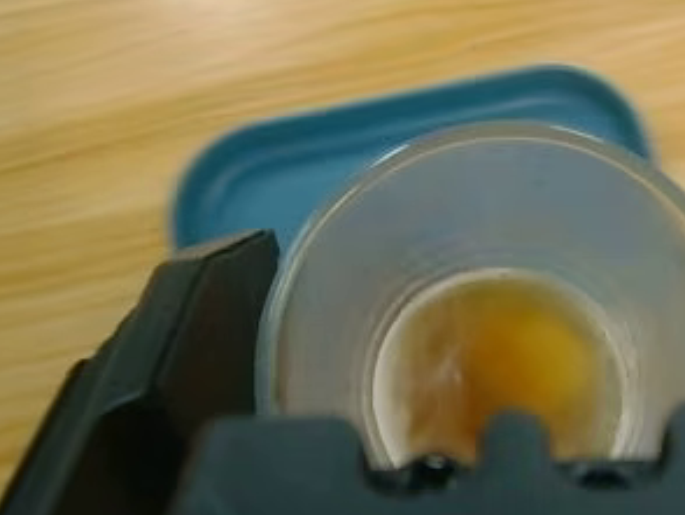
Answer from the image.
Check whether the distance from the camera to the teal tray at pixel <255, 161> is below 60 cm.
Yes
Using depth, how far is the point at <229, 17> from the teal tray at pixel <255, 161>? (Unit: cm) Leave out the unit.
6.3
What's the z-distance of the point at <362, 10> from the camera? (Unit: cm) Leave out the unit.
27.9
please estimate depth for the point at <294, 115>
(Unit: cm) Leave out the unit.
26.9
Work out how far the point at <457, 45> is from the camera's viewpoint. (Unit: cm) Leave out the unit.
26.8
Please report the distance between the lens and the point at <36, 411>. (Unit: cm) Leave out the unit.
26.1
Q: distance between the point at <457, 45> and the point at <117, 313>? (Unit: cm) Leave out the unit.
15.9
